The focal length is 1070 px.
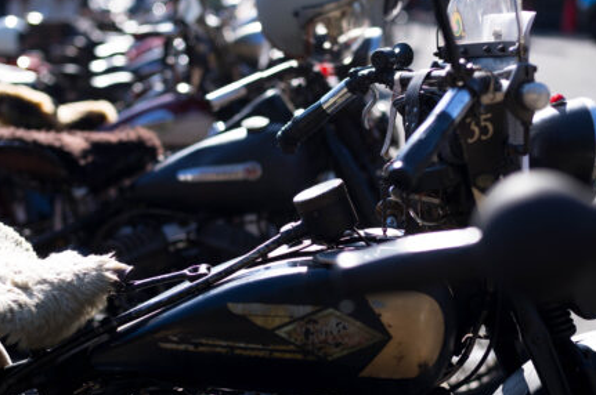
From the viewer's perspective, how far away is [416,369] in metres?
2.19

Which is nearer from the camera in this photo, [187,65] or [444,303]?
[444,303]

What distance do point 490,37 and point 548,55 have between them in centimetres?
1310

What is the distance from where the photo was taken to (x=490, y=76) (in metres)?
2.19

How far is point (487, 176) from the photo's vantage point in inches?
93.2

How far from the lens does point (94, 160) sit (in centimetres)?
462

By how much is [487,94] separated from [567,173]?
0.40 m

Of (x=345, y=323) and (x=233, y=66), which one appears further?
(x=233, y=66)

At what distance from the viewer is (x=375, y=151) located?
4048 millimetres

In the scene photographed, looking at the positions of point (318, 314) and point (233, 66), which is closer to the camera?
point (318, 314)

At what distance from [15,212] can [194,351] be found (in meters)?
3.23

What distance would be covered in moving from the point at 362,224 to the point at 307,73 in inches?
28.4

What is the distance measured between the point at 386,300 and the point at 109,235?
265 cm

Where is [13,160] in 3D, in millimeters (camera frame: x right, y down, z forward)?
(-1241, -160, 4653)

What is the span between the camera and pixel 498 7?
254cm

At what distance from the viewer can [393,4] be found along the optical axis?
3293 mm

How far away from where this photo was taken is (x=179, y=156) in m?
4.39

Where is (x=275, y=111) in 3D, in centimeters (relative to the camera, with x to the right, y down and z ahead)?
(-9, -35, 438)

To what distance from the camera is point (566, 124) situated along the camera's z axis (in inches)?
99.6

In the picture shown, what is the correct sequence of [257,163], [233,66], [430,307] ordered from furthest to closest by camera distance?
[233,66] → [257,163] → [430,307]

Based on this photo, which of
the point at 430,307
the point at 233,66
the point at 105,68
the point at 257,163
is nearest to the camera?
the point at 430,307

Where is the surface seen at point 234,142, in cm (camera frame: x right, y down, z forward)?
(-25, -21, 420)

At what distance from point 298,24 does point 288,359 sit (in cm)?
259
